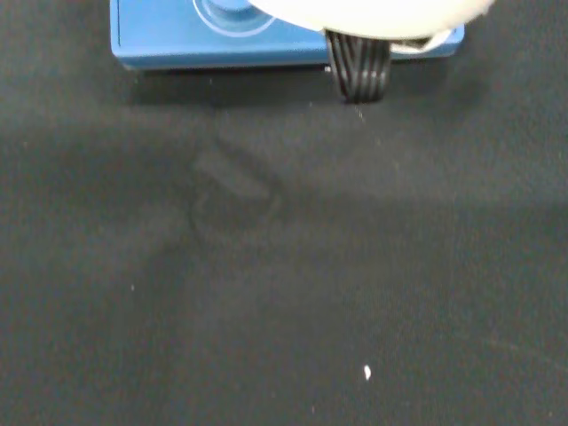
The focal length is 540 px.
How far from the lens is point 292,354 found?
208 millimetres

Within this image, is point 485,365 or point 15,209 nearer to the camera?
point 485,365

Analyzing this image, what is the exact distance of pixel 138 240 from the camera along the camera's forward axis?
0.758ft

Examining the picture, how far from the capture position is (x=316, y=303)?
21.7cm

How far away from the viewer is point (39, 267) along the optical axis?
226mm

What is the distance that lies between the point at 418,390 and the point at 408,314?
2.9 cm

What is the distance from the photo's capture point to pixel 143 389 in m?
0.203

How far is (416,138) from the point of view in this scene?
0.828ft

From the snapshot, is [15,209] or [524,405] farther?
[15,209]

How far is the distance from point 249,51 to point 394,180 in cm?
8.8

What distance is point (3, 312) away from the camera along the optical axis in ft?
0.710

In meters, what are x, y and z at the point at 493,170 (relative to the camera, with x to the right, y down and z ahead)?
(0.093, -0.019, 0.245)

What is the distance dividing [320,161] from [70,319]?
125mm

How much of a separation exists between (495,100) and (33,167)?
217mm

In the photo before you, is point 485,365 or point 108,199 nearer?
point 485,365

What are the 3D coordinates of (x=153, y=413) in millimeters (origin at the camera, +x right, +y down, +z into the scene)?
(-48, 73, 199)

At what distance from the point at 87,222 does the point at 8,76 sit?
0.312 ft

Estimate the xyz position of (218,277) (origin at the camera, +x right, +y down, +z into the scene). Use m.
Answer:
(-0.028, 0.026, 0.223)

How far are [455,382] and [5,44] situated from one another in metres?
0.266

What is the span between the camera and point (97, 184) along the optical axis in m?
0.243

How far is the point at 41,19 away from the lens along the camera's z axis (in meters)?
0.287
